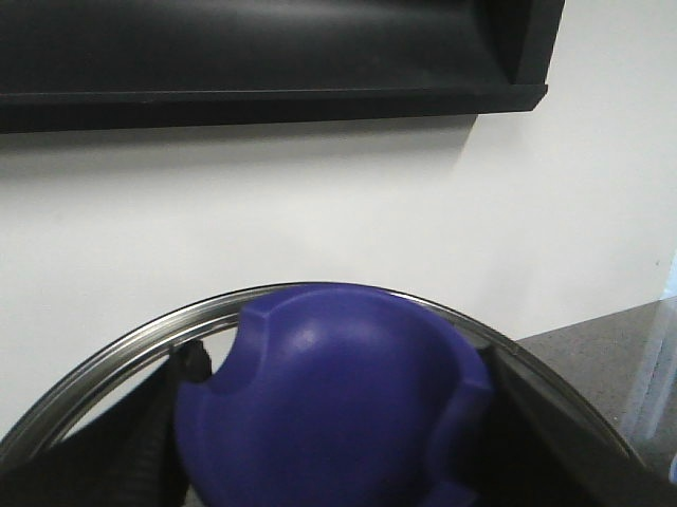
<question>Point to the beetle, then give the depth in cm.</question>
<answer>Not found</answer>
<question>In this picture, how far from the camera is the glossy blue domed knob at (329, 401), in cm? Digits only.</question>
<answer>10.7</answer>
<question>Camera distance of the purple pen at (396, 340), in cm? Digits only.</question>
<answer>No purple pen in view</answer>
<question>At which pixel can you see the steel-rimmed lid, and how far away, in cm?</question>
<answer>(117, 354), 16.6 cm</answer>
